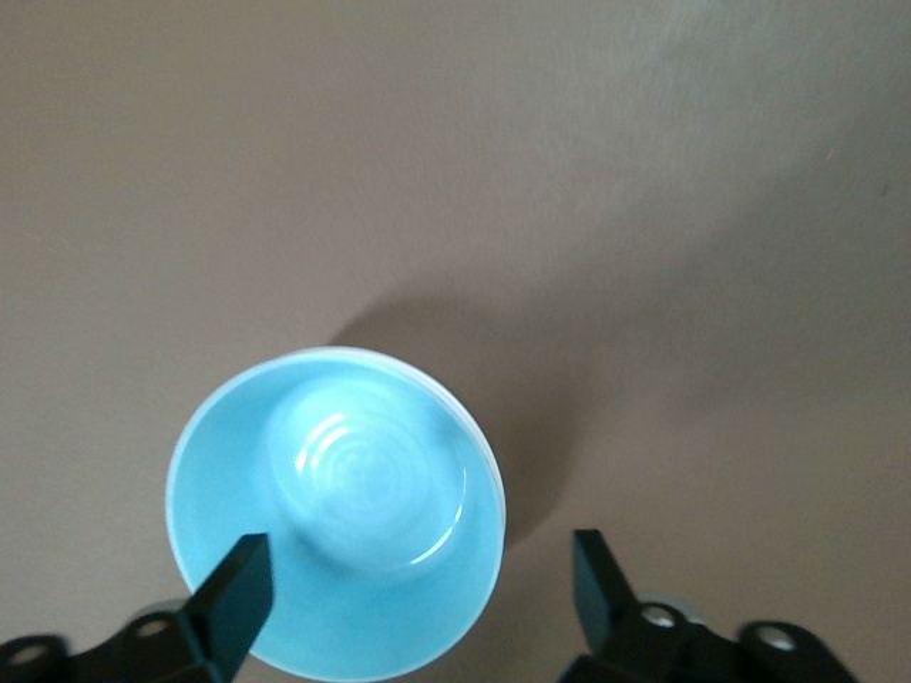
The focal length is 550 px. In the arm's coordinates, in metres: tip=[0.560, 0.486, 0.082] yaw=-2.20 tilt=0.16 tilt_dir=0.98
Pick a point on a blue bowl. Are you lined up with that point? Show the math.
Blue bowl: pixel (336, 451)
Spot straight below the gripper: (452, 478)
Offset right in the image ≈ -0.046 m
Offset up in the image ≈ 0.009 m
Image right, in the arm's axes = (cos(yaw), sin(yaw)) = (cos(-2.20), sin(-2.20)) = (-0.589, -0.808)
Image up, in the arm's axes = (-sin(yaw), cos(yaw)) = (0.808, -0.589)
Move = offset right × image right + offset up × image up = -0.046 × (-0.589, -0.808) + 0.009 × (0.808, -0.589) = (0.034, 0.032) m
New position = tip + move = (0.560, 0.486) + (0.034, 0.032) = (0.594, 0.518) m
Length of the move = √(0.034² + 0.032²) = 0.047 m
Lined up (within 0.02 m)? 0.047 ≥ 0.02, so no
